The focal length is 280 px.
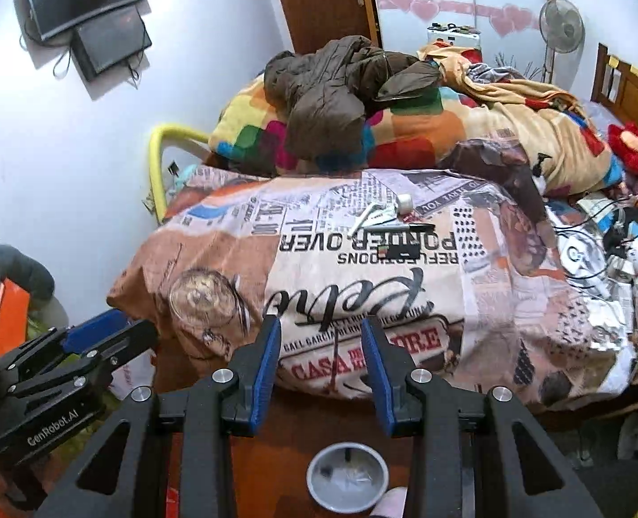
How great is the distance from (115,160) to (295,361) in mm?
1214

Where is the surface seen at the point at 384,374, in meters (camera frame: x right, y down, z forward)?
(0.022, 0.039, 0.085)

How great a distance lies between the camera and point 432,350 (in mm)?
391

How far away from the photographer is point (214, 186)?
0.788 meters

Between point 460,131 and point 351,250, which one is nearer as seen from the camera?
point 351,250

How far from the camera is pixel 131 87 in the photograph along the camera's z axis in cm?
91.6

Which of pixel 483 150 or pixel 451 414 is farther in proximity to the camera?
pixel 483 150

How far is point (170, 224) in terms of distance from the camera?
0.585m

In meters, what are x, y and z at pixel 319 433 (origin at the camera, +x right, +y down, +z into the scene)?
(0.001, 0.517, 0.699)

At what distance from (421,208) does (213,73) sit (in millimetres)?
1764

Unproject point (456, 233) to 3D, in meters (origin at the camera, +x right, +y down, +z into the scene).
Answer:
(0.252, -0.047, 0.457)

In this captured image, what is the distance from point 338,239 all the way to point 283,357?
9.20 inches

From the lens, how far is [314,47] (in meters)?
2.254

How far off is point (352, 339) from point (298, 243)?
0.205 metres

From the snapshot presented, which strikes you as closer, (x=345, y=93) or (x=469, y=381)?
(x=469, y=381)

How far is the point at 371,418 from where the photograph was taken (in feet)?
2.295

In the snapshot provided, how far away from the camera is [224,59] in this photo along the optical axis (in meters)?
1.515

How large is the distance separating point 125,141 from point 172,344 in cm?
104.1

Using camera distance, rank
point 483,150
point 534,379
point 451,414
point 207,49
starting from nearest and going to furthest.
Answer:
1. point 451,414
2. point 534,379
3. point 483,150
4. point 207,49

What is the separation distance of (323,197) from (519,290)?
450 mm

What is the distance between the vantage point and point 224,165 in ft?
2.979

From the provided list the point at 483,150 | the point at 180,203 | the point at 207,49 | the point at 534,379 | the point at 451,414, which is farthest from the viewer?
the point at 207,49

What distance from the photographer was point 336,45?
24.08 inches
